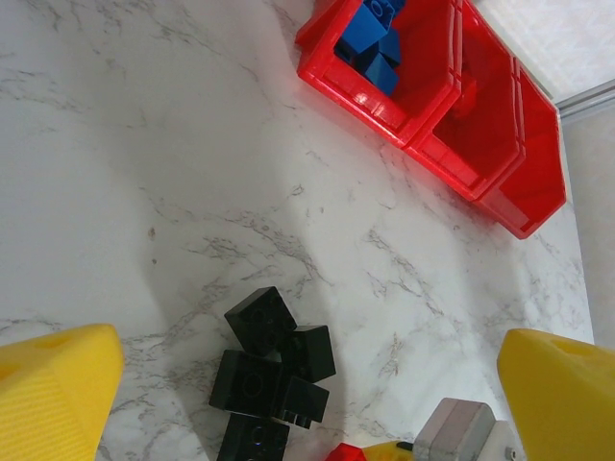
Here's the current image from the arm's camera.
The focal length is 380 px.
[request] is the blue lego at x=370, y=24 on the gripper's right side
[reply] yes
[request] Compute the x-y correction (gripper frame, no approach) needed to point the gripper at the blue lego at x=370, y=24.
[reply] The gripper should go 4.4 centimeters right and 6.8 centimeters up.
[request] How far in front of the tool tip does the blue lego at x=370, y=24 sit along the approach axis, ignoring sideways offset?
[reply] About 26.6 centimeters along the axis.
